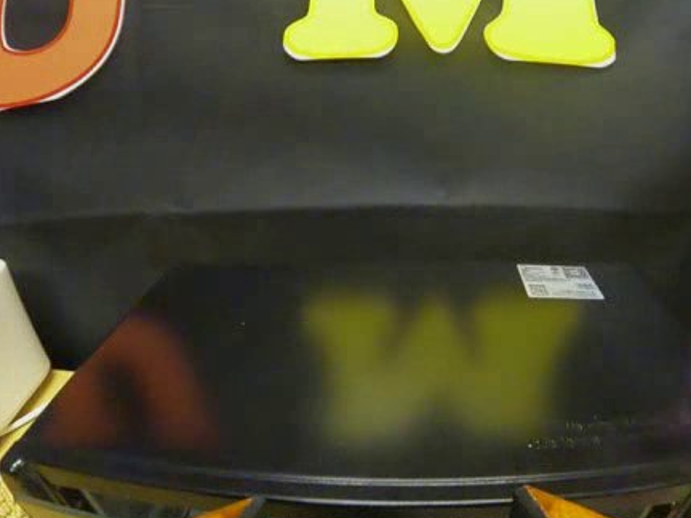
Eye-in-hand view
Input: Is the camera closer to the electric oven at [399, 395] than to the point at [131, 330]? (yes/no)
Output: Yes.
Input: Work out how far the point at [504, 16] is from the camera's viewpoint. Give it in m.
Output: 0.476 m.
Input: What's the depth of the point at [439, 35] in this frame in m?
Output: 0.487 m.
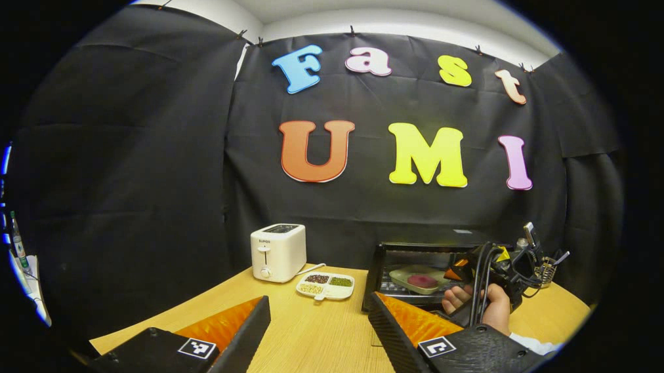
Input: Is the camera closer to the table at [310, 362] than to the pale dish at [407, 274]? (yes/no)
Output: Yes.
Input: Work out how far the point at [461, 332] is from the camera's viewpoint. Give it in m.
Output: 0.058 m.
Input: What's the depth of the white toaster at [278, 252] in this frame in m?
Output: 0.540 m.
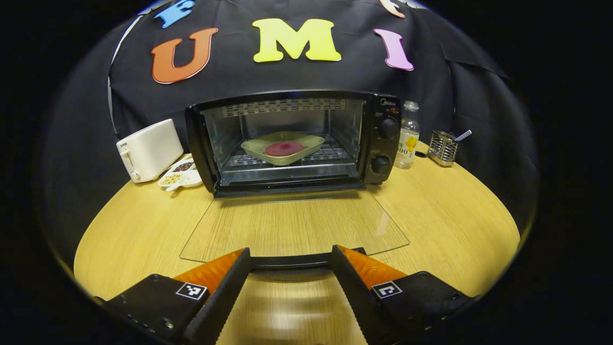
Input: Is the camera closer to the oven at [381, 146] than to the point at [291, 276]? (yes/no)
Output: No.
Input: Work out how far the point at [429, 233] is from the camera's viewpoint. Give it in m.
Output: 0.202 m.
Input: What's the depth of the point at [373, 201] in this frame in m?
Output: 0.282 m.
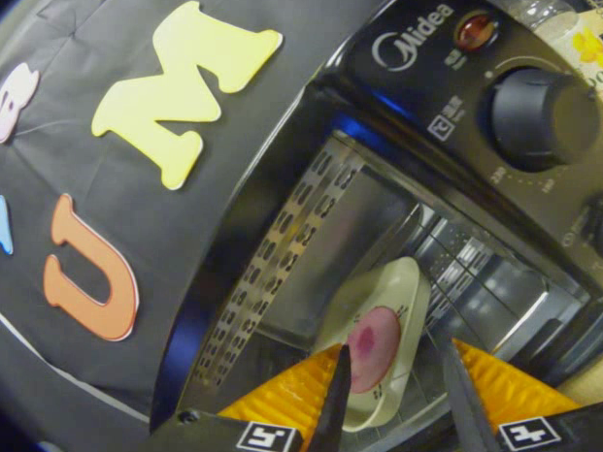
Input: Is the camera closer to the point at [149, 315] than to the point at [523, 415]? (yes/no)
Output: No.
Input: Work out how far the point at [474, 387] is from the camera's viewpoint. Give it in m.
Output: 0.082 m.
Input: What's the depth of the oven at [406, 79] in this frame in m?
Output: 0.070 m.
